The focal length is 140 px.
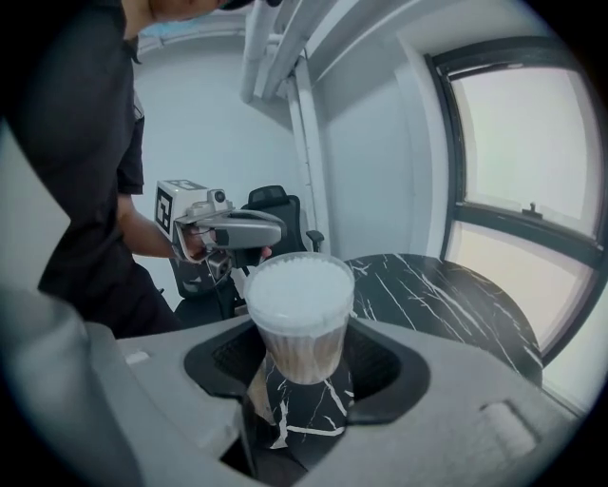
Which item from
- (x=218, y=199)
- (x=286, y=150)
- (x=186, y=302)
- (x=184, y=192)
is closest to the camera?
(x=184, y=192)

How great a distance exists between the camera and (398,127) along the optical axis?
0.479 metres

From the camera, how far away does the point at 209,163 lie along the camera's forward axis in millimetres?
978

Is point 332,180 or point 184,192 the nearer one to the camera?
point 184,192

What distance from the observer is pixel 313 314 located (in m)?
0.061

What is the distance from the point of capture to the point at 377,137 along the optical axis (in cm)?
59.8

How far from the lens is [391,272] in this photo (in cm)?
51.8

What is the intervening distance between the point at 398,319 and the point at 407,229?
48.8 cm

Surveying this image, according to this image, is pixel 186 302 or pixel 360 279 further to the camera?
pixel 186 302

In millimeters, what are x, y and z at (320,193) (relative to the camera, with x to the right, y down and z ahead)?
(100, -352, 943)

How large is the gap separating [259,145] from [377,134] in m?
0.987

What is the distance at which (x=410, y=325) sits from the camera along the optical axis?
0.294m

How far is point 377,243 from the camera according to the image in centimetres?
84.6

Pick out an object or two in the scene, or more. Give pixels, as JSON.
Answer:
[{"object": "cotton swab container", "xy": [299, 304]}]

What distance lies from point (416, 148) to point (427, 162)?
0.246 feet

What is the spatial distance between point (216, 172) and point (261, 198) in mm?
463

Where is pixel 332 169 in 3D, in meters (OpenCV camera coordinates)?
(0.198, -0.573, 1.009)

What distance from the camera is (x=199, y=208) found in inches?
6.35
